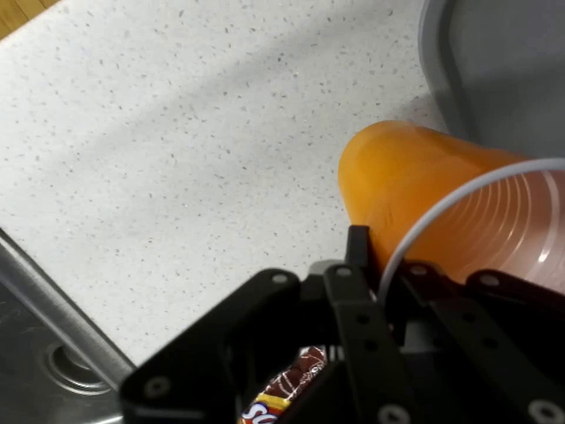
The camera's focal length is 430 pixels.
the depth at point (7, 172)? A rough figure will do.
0.33 metres
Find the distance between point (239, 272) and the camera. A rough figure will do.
0.36 metres
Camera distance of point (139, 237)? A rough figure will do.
0.35 metres
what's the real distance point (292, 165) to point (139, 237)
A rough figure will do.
0.14 metres
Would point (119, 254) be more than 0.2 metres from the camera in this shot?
yes
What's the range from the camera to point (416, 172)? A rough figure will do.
0.15 metres
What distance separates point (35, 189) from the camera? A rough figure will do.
0.34 metres
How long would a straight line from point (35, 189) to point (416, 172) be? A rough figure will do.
0.31 metres
